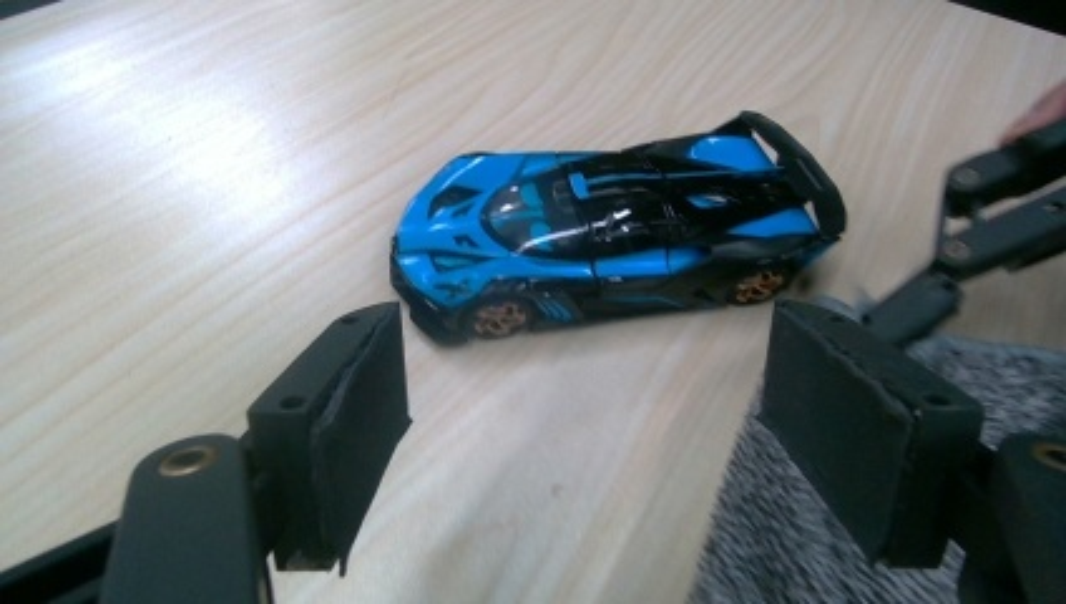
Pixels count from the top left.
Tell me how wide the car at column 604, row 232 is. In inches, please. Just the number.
2.3

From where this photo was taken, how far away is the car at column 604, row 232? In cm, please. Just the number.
17.7

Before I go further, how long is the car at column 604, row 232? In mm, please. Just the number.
153

